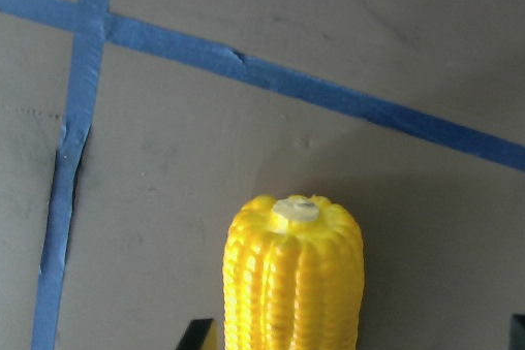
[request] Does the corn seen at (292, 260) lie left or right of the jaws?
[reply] It's left for the corn seen at (292, 260).
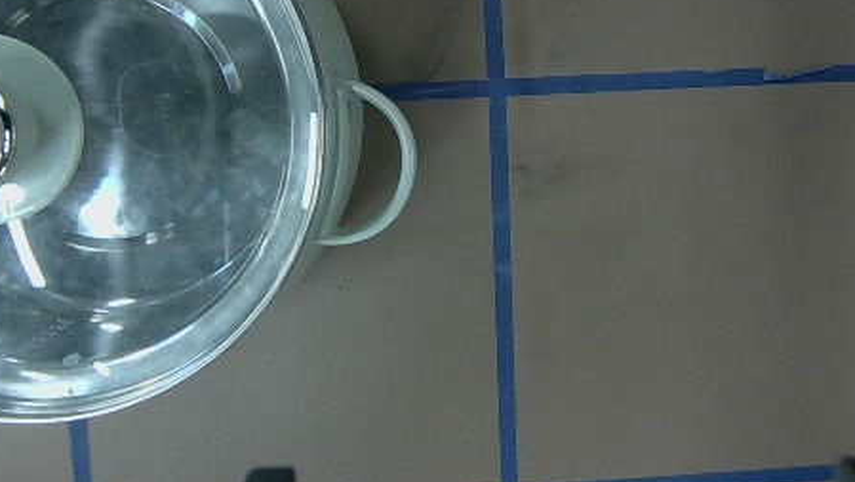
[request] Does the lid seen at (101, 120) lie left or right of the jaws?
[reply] It's left for the lid seen at (101, 120).
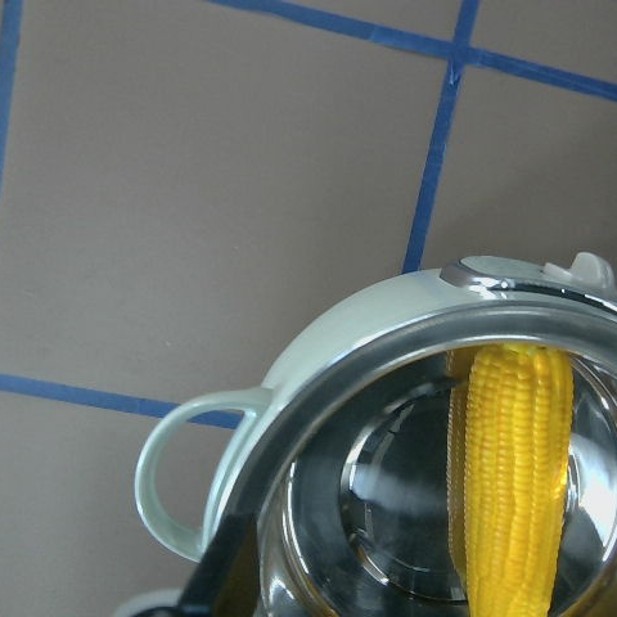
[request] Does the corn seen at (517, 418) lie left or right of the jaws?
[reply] It's right for the corn seen at (517, 418).
